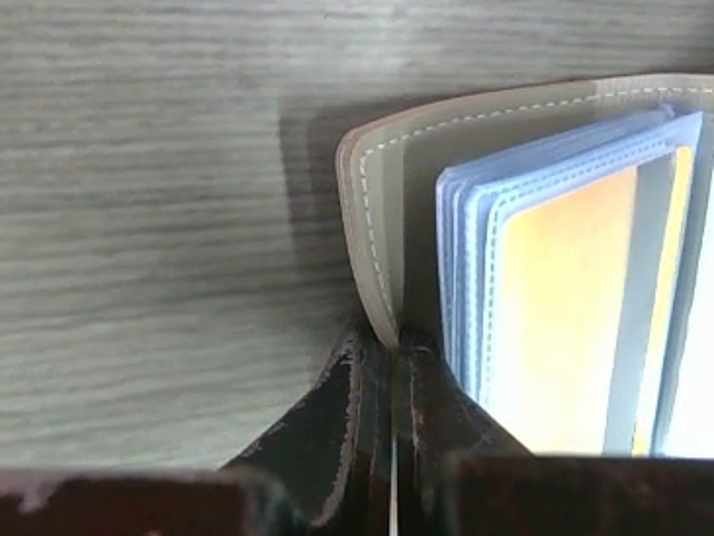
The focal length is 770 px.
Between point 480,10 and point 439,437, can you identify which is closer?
point 439,437

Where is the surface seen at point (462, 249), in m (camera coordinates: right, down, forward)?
(0.017, -0.003, 0.122)

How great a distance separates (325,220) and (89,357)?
0.156ft

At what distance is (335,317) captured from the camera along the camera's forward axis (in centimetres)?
14.9

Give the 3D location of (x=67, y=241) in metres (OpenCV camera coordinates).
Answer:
(-0.047, -0.004, 0.127)

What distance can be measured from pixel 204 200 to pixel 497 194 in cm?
4.9

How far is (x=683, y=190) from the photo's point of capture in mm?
143

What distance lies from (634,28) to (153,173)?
9.4cm

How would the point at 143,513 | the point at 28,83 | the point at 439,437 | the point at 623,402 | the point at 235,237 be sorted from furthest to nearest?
the point at 623,402
the point at 235,237
the point at 28,83
the point at 439,437
the point at 143,513

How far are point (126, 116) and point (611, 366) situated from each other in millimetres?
101

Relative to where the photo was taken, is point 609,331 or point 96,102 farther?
point 609,331

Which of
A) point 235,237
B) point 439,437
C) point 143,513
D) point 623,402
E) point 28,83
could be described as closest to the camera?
point 143,513

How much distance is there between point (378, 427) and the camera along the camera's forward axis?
95 mm

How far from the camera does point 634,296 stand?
0.145m

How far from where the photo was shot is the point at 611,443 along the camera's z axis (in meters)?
0.161

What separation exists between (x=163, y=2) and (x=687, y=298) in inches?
4.66

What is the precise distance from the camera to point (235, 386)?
0.148m

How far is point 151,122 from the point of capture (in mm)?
123

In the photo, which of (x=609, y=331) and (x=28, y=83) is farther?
(x=609, y=331)

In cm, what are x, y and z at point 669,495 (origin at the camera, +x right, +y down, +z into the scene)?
(1.4, 1.0, 3.3)

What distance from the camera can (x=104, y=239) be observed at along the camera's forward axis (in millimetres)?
129

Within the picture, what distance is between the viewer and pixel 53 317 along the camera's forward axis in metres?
0.131

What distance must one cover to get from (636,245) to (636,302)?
1.3cm
